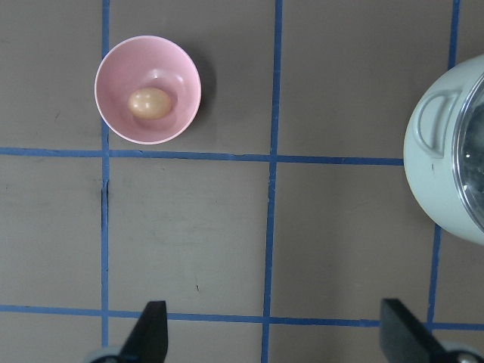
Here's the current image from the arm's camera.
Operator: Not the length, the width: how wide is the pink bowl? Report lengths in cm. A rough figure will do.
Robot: 13 centimetres
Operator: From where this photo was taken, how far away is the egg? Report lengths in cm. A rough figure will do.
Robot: 46 centimetres
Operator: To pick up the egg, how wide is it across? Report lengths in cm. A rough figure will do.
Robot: 6 centimetres
